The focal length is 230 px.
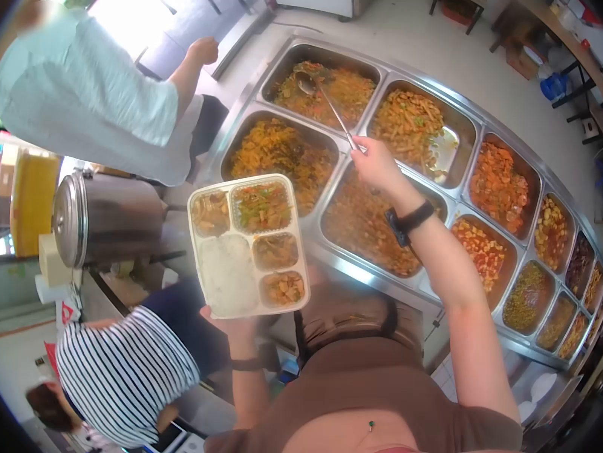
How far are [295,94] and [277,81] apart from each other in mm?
75

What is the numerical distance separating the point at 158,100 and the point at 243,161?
0.348 metres

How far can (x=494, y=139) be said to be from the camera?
51.8 cm

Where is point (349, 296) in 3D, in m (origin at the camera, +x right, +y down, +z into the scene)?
(0.127, 0.188, 0.596)

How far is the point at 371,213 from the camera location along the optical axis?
1.951 feet

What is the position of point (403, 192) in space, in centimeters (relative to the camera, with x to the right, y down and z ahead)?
(14.6, -4.7, 30.9)

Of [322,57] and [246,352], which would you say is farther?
[322,57]

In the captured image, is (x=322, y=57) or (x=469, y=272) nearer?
(x=469, y=272)

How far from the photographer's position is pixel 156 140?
1.100ft

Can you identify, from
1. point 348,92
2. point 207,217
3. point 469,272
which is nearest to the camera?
point 469,272

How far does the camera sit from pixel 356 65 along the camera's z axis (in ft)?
1.893

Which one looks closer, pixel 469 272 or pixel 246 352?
pixel 469 272

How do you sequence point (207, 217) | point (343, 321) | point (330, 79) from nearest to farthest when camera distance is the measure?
point (207, 217) → point (343, 321) → point (330, 79)

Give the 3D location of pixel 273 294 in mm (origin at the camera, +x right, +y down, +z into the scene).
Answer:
(-50, 121, 396)

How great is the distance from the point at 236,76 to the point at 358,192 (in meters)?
1.637

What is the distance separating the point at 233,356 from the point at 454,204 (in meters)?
0.642

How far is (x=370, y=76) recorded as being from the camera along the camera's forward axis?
0.579 meters

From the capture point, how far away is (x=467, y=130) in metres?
0.529

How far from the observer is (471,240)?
570 mm

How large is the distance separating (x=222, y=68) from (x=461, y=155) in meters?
1.723

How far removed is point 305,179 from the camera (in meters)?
0.672

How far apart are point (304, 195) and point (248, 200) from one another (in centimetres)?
24.9

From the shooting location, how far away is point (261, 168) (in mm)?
581
